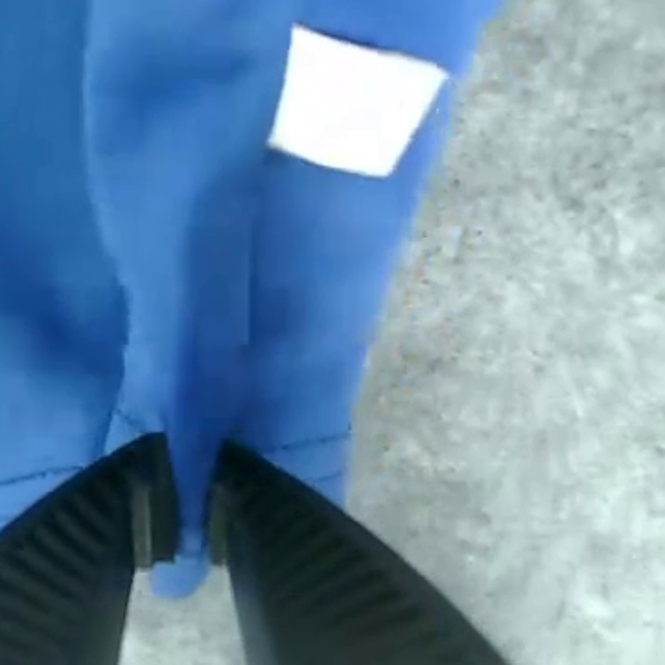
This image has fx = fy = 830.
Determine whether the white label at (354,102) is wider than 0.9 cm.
yes
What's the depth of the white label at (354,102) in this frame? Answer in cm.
11.8 cm
